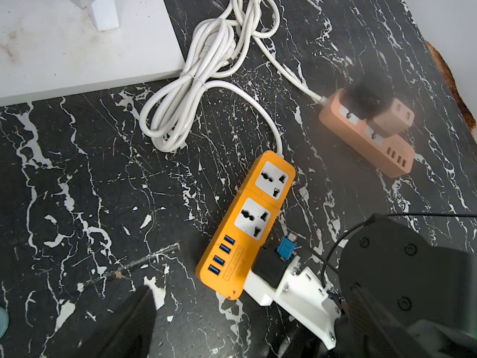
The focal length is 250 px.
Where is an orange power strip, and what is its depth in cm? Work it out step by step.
Position in the image: (224, 267)
Edges: (213, 289), (284, 160)
Span in pixels = √((284 − 213)² + (289 − 160)²) = 147 px
Physical span ≈ 15.4 cm
Depth = focal length × physical span ÷ span in pixels = 250 × 15.4 ÷ 147 = 26.2 cm
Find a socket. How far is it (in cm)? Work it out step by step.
Position in the image: (387, 152)
Edges: (328, 102), (410, 170)
Span in pixels = √((410 − 328)² + (170 − 102)²) = 107 px
Physical span ≈ 16.1 cm
Depth = focal length × physical span ÷ span in pixels = 250 × 16.1 ÷ 107 = 37.6 cm
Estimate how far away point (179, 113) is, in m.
0.281
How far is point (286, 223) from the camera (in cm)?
32.1
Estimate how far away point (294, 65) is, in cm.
39.3
